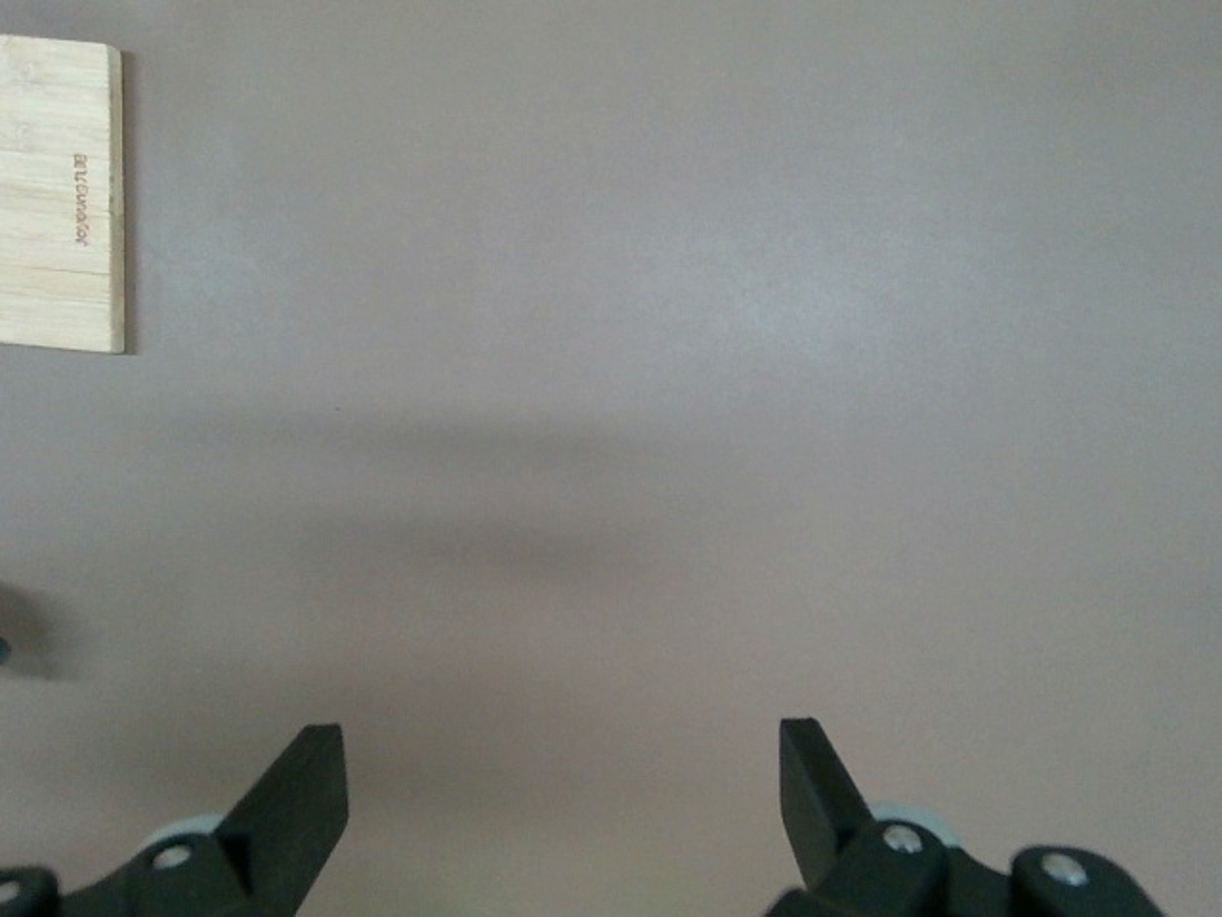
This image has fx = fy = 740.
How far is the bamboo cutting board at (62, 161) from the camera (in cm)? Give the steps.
Real size: about 23.3 cm
Edge pixels: (62, 41), (62, 346)
Size in pixels = 346 - 41 = 305 px
Depth = focal length * real size / size in pixels = 740 * 23.3 / 305 = 56.5 cm
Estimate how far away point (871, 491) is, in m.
0.597
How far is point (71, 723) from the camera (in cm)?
67.0
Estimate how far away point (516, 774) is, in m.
0.652
